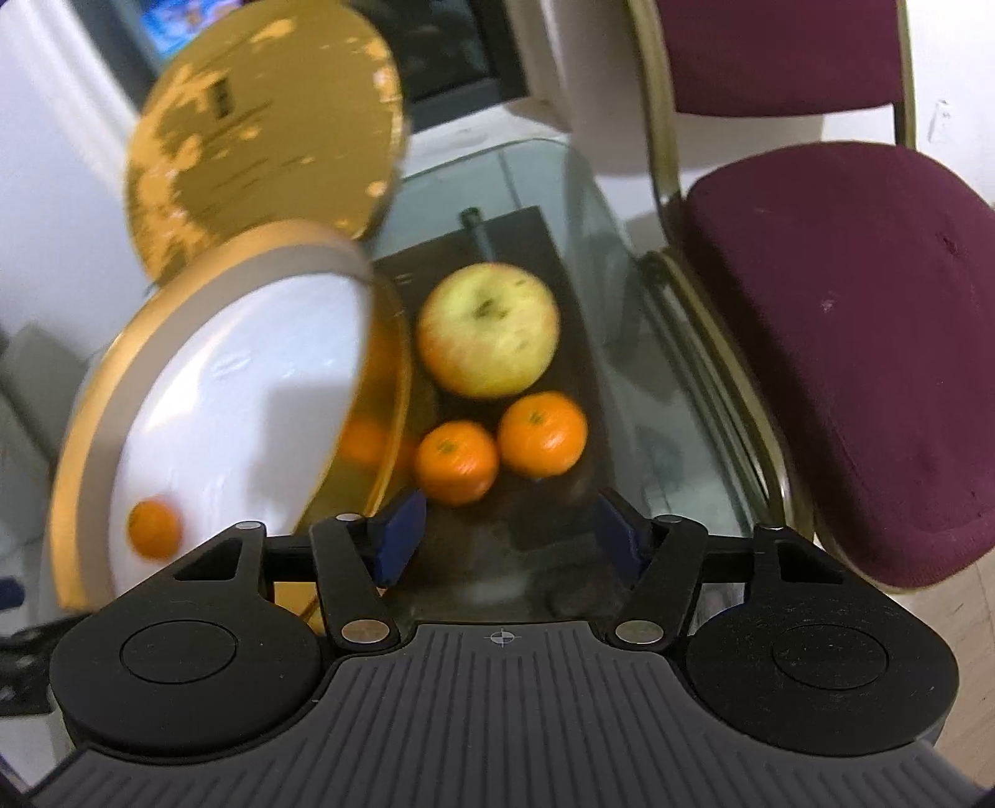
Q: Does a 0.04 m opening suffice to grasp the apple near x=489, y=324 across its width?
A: no
